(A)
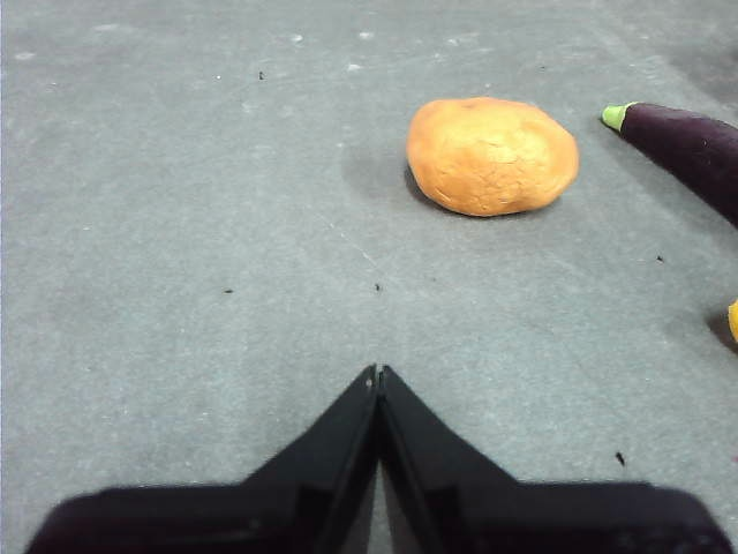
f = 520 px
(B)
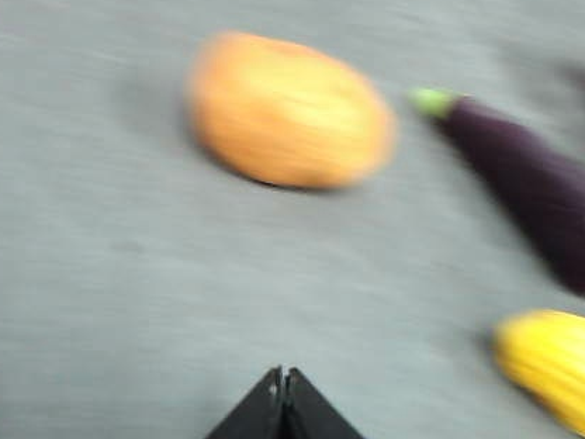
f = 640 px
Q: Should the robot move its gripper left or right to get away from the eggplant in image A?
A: left
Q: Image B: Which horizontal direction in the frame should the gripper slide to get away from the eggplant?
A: left
